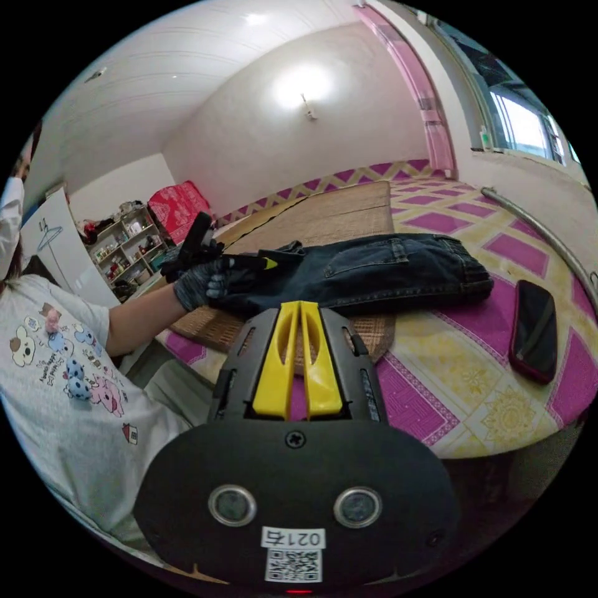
Query: Depth check: is the point at (x=296, y=194) in front of the point at (x=410, y=390) from the camera's point of view?
Options: Yes | No
Result: No
Query: distance from the point at (x=339, y=182) to the point at (x=344, y=246)?
Options: 60.8 inches | 30.4 inches
Result: 60.8 inches
Query: What's the distance to the point at (x=210, y=191) from the camera position?
Options: 56.3 inches | 80.8 inches | 27.3 inches | 39.2 inches
Result: 80.8 inches
Query: i need the depth for the point at (x=344, y=246)
Options: 6.6 inches | 14.9 inches | 9.9 inches | 22.5 inches
Result: 14.9 inches
